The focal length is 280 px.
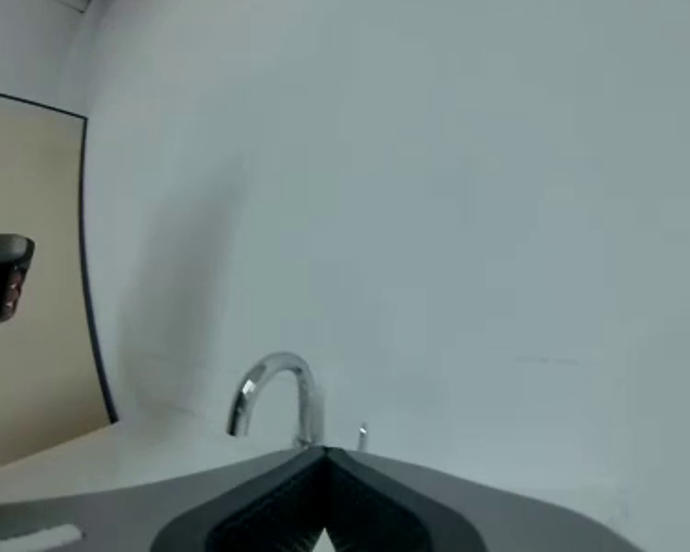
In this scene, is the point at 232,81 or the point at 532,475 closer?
the point at 532,475

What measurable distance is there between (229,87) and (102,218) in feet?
1.901

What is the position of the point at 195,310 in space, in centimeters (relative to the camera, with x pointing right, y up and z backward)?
(-31.7, -6.7, -54.3)

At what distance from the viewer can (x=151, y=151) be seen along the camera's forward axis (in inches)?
24.10

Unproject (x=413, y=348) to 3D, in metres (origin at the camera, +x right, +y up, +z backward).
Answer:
(0.100, -0.104, -0.389)

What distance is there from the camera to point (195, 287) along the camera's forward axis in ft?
1.779

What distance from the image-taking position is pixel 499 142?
1.164ft

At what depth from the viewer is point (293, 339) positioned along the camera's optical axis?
0.459m

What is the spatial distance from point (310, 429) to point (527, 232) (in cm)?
42.7

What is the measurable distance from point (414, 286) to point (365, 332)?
0.102 meters

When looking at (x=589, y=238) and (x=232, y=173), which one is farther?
(x=232, y=173)

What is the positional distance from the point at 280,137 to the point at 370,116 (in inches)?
6.47

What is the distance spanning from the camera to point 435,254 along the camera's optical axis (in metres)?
0.383

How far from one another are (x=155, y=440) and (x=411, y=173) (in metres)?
0.718

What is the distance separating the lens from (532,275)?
337 mm

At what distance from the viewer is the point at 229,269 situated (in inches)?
20.07

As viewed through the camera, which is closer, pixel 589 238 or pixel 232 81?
pixel 589 238

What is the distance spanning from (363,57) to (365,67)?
0.071 feet

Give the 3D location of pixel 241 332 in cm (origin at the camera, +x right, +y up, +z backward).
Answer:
(-19.6, -10.4, -49.8)

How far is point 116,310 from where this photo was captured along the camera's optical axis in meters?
0.665

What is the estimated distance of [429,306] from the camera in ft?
1.257
